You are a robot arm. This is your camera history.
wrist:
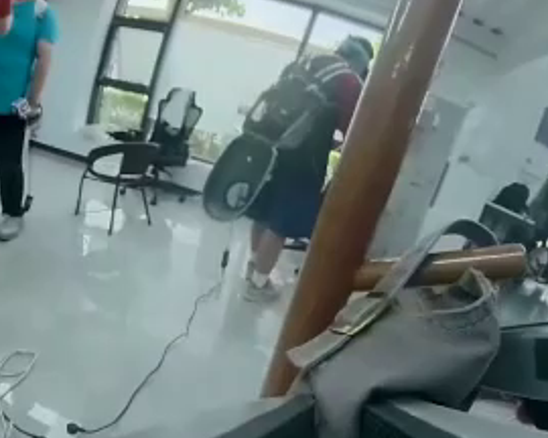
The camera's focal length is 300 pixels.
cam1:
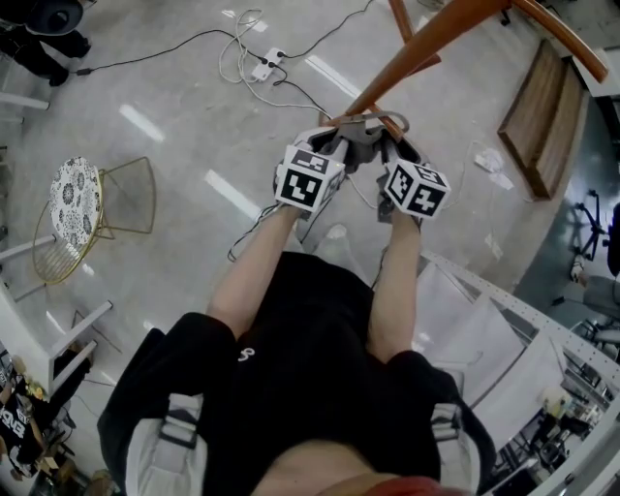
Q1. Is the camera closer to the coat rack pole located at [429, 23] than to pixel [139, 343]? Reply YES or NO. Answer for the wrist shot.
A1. YES

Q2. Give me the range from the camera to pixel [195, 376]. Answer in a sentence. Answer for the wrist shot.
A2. It's about 4.2ft away.

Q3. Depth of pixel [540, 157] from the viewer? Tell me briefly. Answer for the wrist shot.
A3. Around 9.0ft.

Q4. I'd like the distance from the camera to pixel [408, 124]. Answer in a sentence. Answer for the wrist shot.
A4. The camera is 0.4ft from pixel [408, 124].

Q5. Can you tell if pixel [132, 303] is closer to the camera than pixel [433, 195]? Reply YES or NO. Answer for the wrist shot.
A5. YES

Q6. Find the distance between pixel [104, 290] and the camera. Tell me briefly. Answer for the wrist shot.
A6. Roughly 5.5ft from the viewpoint.

